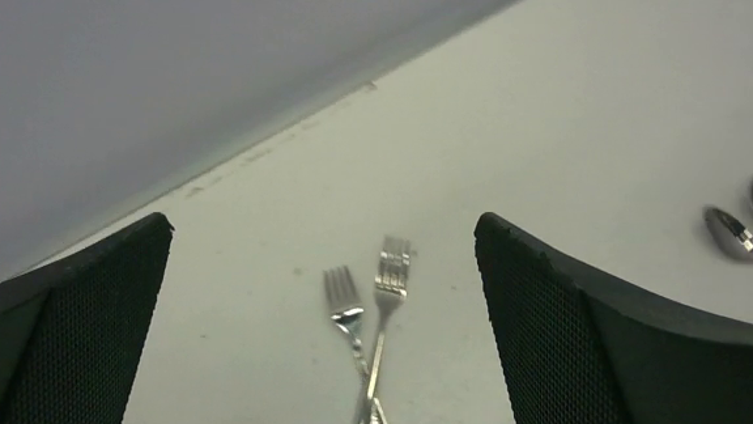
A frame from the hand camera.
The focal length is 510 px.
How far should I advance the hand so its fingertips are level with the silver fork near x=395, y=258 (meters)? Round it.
0.16 meters
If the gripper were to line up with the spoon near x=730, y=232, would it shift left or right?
right
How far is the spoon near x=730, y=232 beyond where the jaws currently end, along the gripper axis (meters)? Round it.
0.15 meters
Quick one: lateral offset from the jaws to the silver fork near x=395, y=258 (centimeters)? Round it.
6 centimeters right
